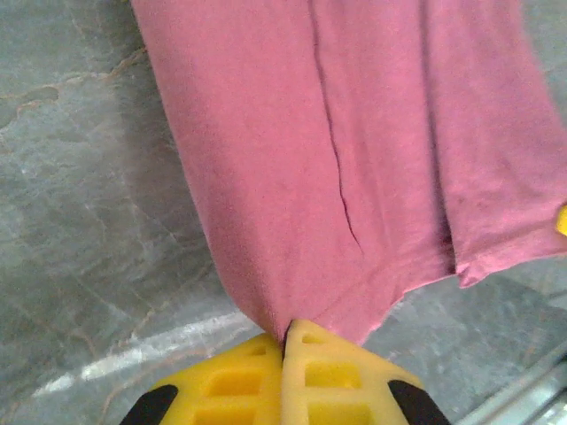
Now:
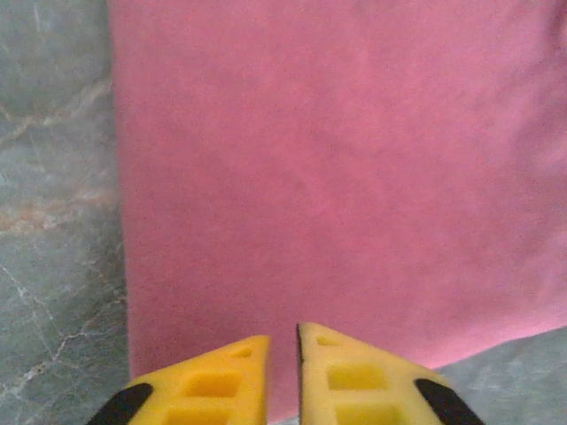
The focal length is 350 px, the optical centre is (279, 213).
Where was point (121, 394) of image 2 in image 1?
on the gripper
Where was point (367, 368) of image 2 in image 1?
on the gripper
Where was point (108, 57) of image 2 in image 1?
out of view
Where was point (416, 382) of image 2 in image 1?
on the gripper
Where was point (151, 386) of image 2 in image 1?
on the gripper
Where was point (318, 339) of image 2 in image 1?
on the gripper
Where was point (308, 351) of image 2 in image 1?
on the gripper
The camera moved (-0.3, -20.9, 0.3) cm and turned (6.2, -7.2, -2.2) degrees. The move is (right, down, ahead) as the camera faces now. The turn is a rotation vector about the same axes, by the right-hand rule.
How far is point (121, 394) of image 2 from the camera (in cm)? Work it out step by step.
Match in image 1: it moves with the camera, so can't triangulate
Depth ≈ 6.2 cm
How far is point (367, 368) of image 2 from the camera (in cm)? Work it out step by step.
Match in image 1: it moves with the camera, so can't triangulate
Depth ≈ 7.1 cm
